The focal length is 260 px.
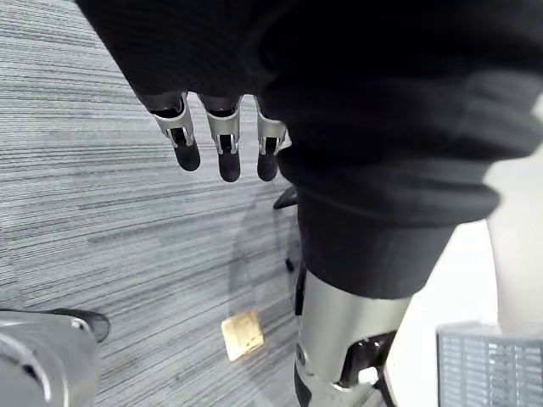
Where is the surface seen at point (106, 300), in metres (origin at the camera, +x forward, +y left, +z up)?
(0.523, 0.350, -0.178)

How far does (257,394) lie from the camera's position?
705 mm

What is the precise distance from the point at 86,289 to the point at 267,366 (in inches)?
19.94

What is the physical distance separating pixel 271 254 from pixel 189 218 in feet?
0.890

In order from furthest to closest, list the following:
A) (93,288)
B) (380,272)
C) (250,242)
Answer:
(250,242), (93,288), (380,272)

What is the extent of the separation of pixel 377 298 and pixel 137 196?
620 mm

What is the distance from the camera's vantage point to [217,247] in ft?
2.235

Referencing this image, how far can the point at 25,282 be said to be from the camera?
1.492ft

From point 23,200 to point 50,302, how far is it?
0.634 ft

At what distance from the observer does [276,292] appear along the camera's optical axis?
0.782 m

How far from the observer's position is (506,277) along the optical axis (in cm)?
96.9

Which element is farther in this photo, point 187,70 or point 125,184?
point 125,184

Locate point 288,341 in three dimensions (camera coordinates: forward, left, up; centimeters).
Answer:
(79.1, -2.9, -39.6)

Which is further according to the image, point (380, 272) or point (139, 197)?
point (139, 197)

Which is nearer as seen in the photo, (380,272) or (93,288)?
(380,272)

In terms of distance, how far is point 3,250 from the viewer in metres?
0.443

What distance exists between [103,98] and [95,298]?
423mm

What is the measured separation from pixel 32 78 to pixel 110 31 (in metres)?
0.649

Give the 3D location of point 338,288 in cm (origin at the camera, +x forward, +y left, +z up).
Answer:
(6.6, -1.6, -2.0)

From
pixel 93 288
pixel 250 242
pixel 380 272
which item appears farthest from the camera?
pixel 250 242

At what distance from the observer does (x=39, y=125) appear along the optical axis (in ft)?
1.608

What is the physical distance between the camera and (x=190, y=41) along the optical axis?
60mm

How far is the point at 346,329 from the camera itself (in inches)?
2.64
